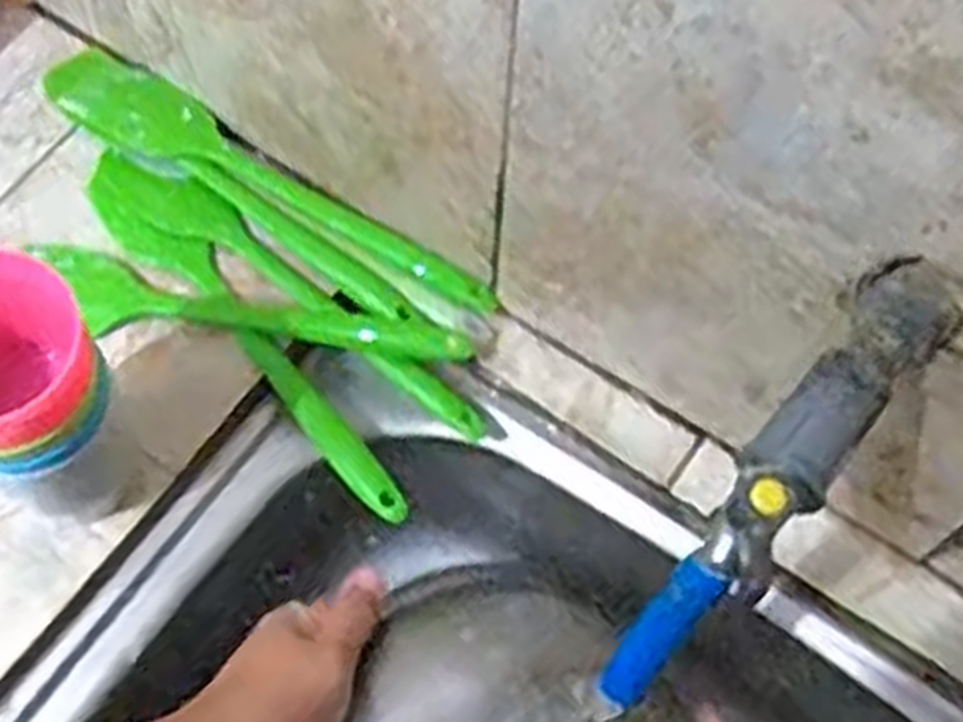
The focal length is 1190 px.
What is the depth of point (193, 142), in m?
0.644
